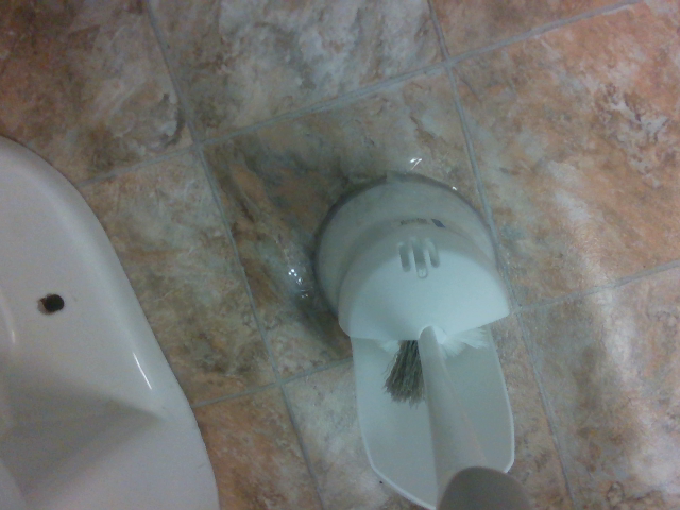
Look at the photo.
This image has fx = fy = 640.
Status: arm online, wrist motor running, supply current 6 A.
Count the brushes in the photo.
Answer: One brush
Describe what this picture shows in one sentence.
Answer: A white toilet brush in its open white holder stands on a brown and grey tile floor, with part of a white toilet base at the left.
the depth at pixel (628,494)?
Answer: Pixel (628,494) sits 52.6 cm from the camera.
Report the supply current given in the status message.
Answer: 6 A
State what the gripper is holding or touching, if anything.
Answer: No gripper is visible in the photo, so nothing can be seen being held or touched.
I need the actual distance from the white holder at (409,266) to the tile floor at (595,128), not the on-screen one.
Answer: The tile floor at (595,128) lies at a distance from the white holder at (409,266) of about 22.8 cm.
